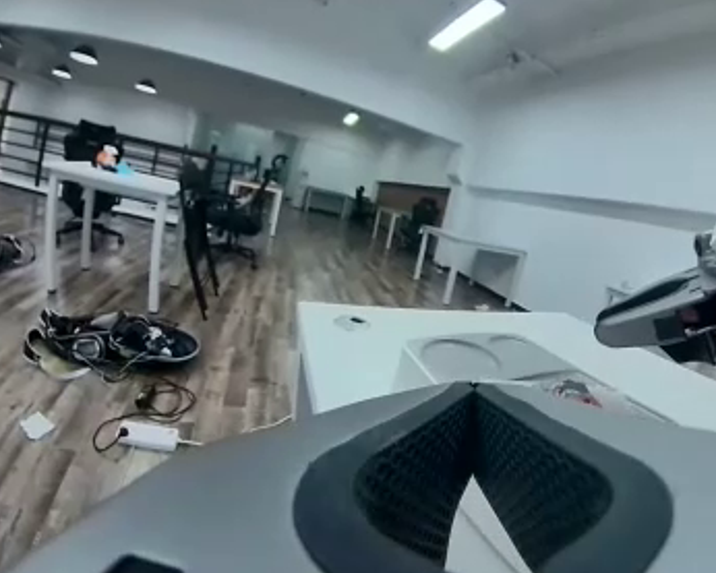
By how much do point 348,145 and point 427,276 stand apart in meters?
3.13

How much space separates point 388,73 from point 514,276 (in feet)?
10.72

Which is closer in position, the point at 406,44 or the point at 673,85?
the point at 673,85

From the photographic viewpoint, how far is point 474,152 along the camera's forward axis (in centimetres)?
423.3

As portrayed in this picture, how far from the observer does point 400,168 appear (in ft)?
18.44

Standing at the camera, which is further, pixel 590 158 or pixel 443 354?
pixel 590 158

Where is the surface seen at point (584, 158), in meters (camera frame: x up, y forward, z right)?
(1.240, 2.342, 2.160)

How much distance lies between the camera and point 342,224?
6130mm

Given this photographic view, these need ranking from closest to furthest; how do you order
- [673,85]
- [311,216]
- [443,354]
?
[443,354]
[673,85]
[311,216]

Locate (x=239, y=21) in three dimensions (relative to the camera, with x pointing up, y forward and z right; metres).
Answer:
(3.163, 3.271, -1.772)

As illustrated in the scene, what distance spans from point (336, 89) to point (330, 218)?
265.8 cm

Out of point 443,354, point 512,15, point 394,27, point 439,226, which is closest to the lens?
point 443,354

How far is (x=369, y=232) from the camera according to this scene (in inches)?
244.03

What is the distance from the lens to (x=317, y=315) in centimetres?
60.1

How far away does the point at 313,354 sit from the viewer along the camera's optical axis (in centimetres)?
47.5

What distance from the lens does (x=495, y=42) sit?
111.00 inches

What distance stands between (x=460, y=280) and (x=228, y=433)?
3699 millimetres

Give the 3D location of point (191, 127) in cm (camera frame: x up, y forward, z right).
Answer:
(254.3, 507.1, -301.9)

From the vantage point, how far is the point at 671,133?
1.44m

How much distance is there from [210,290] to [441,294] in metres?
2.32

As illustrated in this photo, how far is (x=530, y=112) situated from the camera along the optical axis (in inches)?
120.76

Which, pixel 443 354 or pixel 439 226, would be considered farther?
pixel 439 226

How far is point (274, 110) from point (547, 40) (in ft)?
14.99
